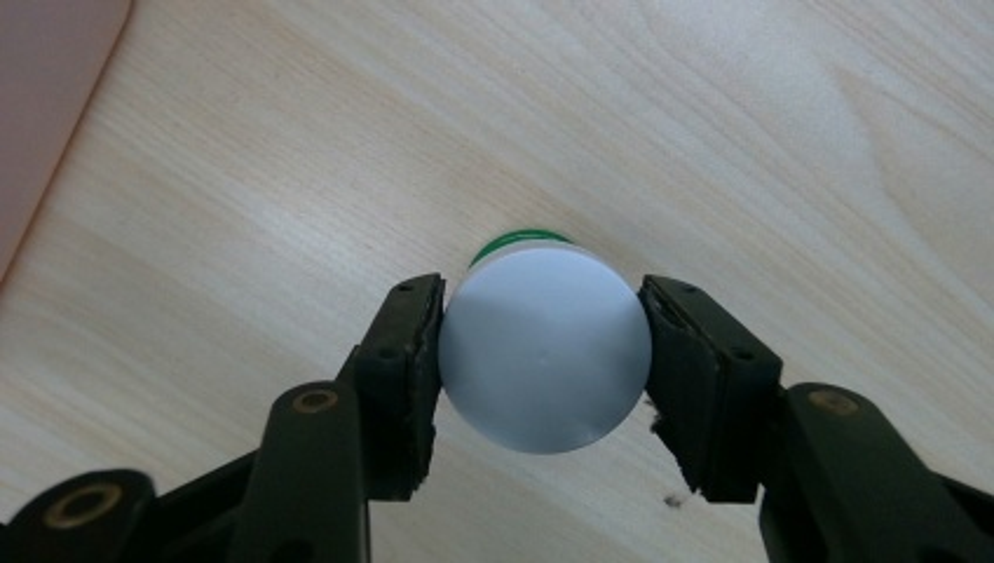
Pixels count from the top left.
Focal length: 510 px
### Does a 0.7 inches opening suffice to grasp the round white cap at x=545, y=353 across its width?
no

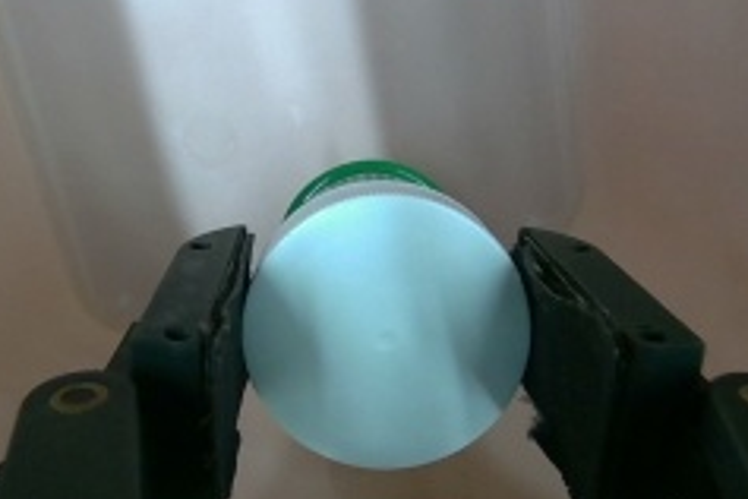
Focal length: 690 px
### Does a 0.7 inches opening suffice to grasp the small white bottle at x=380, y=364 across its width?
no

